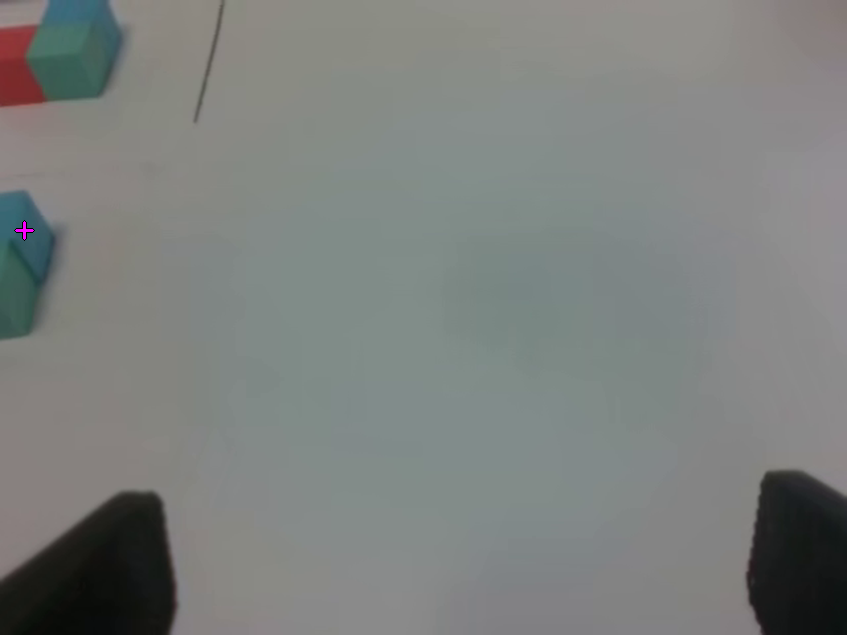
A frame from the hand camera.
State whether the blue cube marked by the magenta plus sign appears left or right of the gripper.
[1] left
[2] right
1
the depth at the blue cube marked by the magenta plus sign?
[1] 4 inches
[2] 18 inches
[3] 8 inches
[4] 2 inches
2
